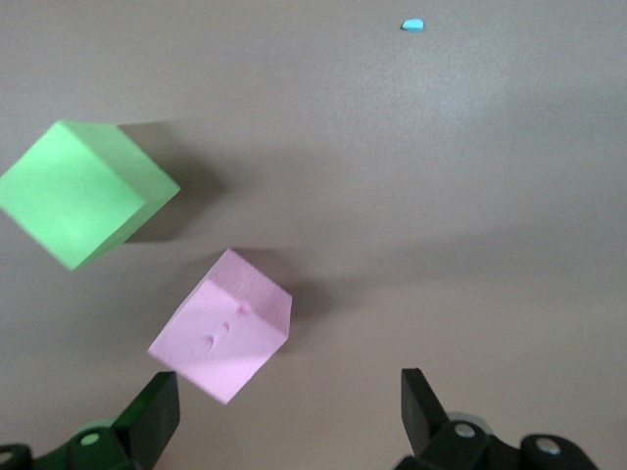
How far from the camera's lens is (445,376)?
30.2cm

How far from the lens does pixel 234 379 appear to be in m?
0.236

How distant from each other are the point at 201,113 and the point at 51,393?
0.253 m

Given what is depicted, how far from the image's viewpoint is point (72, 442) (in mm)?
102

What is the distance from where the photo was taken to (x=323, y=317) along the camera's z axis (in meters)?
0.288

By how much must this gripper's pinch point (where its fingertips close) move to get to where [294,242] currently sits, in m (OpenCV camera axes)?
(-0.005, -0.056, 0.109)

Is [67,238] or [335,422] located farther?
[335,422]

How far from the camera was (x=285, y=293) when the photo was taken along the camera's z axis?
10.99 inches

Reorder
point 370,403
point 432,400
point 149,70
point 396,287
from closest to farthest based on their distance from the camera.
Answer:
1. point 432,400
2. point 149,70
3. point 396,287
4. point 370,403

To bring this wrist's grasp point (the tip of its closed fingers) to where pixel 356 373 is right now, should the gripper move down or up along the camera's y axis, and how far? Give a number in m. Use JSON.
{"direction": "down", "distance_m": 0.049}

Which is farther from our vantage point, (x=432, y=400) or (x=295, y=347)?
(x=295, y=347)

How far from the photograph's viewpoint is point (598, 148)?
259 millimetres

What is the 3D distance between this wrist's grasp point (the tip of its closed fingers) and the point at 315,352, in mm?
135

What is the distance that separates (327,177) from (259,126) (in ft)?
0.187

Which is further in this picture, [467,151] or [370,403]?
[370,403]

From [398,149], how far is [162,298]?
0.202 meters

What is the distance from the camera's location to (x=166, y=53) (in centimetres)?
23.9

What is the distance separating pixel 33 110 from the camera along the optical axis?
0.247 metres

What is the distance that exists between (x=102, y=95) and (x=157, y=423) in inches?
8.37

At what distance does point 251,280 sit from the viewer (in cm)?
25.6

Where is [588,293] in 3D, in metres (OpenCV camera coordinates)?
(0.208, 0.043, 0.286)

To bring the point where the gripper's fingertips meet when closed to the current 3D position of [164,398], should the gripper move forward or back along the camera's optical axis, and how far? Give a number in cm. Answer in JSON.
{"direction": "back", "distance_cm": 2.9}

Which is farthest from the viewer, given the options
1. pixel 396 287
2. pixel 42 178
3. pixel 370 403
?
pixel 370 403

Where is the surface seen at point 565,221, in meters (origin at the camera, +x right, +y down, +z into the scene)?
(0.180, -0.011, 0.271)

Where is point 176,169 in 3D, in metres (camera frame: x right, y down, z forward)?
(-0.095, -0.046, 0.258)

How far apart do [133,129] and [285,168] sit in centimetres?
10.4

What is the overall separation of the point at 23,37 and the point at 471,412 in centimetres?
42.0
